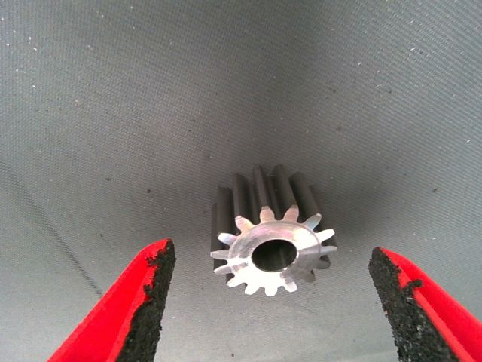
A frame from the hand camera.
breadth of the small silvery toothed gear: 0.035 m
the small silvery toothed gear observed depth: 0.095 m
